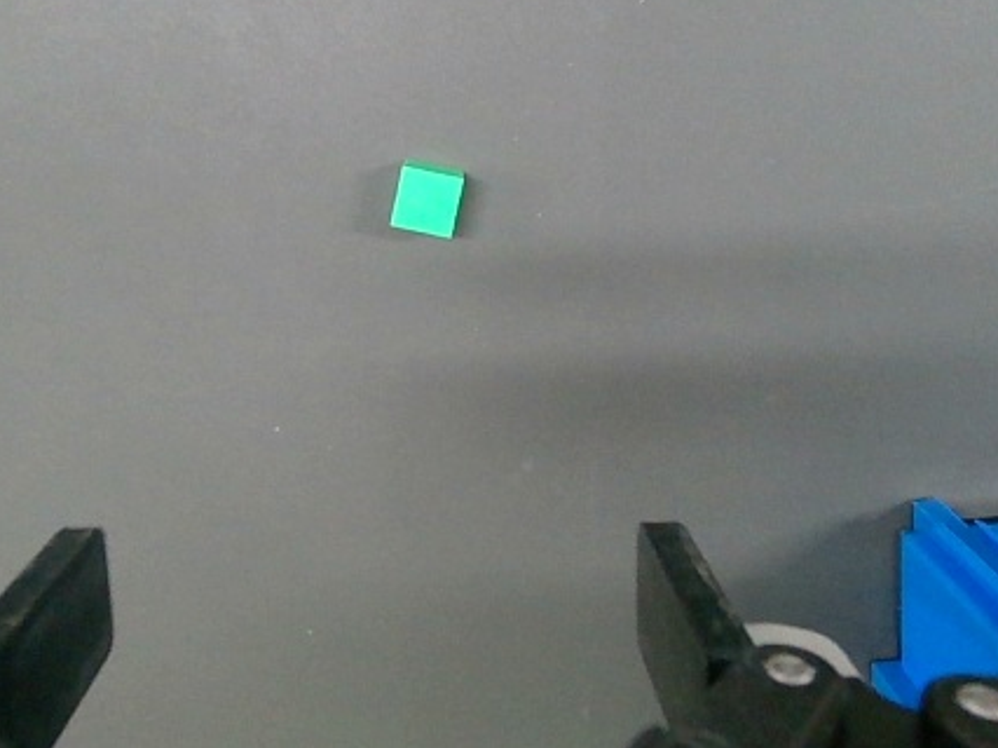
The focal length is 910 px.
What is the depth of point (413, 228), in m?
0.53
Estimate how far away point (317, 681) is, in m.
0.61
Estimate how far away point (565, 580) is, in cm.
59.2
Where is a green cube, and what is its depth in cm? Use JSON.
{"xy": [429, 195], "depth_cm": 52.8}
